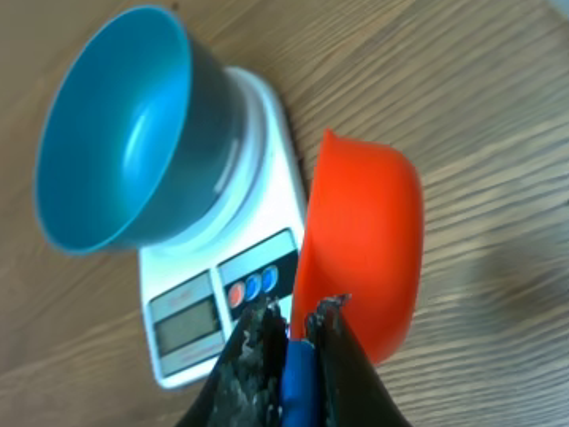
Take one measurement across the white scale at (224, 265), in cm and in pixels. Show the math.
True size: about 21.4 cm
Edges: (199, 378), (249, 73)
Size in the image = sqrt((249 - 199)^2 + (378 - 73)^2) = 309 px
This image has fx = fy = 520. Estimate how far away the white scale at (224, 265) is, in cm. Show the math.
Depth = focal length * true size / size in the image = 520 * 21.4 / 309 = 36.0 cm
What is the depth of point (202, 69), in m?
0.305
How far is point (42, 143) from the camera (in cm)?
38.0
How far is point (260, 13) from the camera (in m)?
0.437
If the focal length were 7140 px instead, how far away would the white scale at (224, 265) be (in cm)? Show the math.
Depth = focal length * true size / size in the image = 7140 * 21.4 / 309 = 494.5 cm
